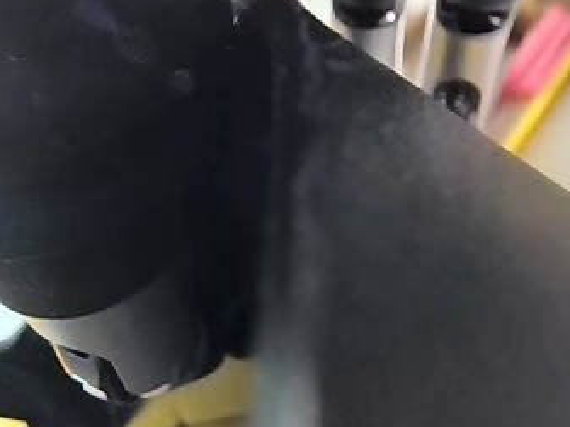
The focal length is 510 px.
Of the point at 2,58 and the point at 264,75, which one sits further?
the point at 264,75

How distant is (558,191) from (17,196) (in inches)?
2.27

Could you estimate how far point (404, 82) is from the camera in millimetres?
64

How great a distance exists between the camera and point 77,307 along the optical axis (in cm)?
6.4

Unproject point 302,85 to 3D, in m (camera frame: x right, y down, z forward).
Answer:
(0.002, -0.015, 0.060)

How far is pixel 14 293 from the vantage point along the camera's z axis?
0.061m

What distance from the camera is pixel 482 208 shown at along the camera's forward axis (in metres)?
0.052

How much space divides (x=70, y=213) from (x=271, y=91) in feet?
0.087

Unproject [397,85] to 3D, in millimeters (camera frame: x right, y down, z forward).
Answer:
(14, -16, 62)

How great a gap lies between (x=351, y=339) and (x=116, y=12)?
0.038 m

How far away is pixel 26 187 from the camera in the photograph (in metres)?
0.053

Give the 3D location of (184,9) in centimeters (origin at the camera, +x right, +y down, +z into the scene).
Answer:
(-1.2, -2.4, 6.1)

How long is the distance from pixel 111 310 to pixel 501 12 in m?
0.092

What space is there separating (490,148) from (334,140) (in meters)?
0.018

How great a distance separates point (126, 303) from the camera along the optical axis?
0.065 m

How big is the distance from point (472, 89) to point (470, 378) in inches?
3.32

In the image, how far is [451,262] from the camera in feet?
0.161

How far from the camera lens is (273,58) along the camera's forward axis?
0.212 feet

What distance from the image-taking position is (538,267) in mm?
48
